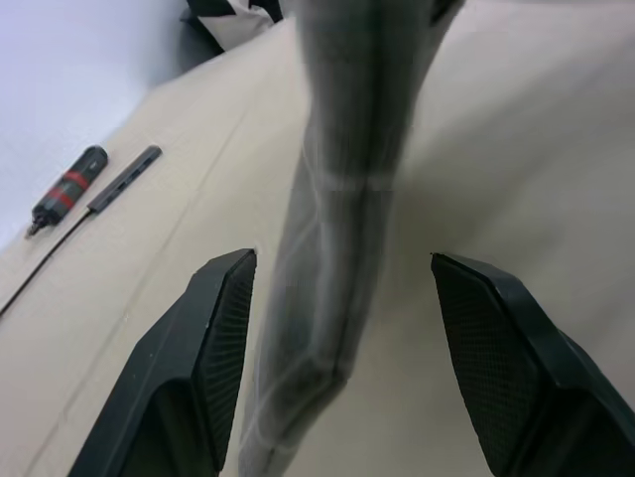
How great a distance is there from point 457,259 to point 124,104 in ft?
2.702

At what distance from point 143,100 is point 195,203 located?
0.579 m

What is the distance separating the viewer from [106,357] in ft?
0.817

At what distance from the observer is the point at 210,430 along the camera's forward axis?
64 millimetres

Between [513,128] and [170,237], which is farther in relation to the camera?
[170,237]

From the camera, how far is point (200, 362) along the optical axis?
60mm

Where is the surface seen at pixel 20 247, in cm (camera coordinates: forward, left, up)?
(51.3, 39.1, -1.0)

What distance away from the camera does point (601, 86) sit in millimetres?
193

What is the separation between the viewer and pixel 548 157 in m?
0.179

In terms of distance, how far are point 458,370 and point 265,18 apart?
0.856m

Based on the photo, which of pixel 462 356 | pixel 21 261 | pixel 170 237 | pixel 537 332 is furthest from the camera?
pixel 21 261

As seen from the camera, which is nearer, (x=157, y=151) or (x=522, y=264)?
(x=522, y=264)

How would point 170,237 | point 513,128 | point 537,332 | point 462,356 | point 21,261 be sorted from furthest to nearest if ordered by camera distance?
point 21,261, point 170,237, point 513,128, point 462,356, point 537,332

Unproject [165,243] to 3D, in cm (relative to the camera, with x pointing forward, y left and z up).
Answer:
(31.6, 12.1, -0.3)

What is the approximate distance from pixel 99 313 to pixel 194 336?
0.892 feet

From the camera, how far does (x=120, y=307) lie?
0.923ft

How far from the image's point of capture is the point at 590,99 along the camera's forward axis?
19.1cm

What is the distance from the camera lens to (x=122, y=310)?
278 mm

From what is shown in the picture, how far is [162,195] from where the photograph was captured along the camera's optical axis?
1.287ft

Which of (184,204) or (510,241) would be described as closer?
(510,241)

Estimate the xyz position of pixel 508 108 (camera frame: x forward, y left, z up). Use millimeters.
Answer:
(216, -108, 73)

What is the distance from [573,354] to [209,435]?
6.1cm

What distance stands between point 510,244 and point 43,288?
416mm
